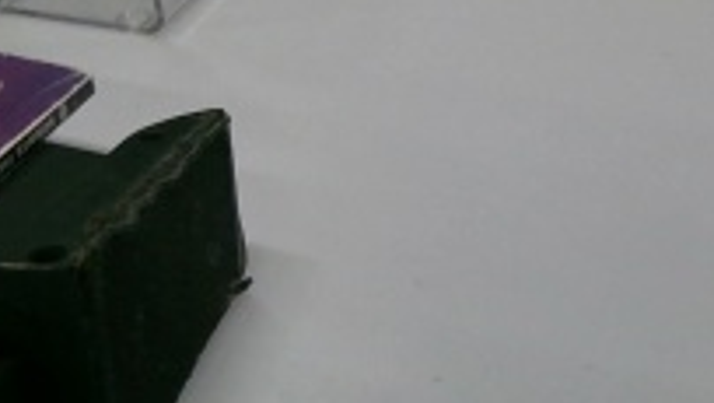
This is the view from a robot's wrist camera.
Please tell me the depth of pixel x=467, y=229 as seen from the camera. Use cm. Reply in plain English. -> From where the picture was taken, pixel x=467, y=229 is about 23.9 cm away.
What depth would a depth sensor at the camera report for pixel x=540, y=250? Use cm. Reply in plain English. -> Pixel x=540, y=250 appears at a camera distance of 23.1 cm.
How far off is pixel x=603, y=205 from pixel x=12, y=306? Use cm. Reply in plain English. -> Going straight from pixel x=12, y=306 to pixel x=603, y=205 covers 20.7 cm.
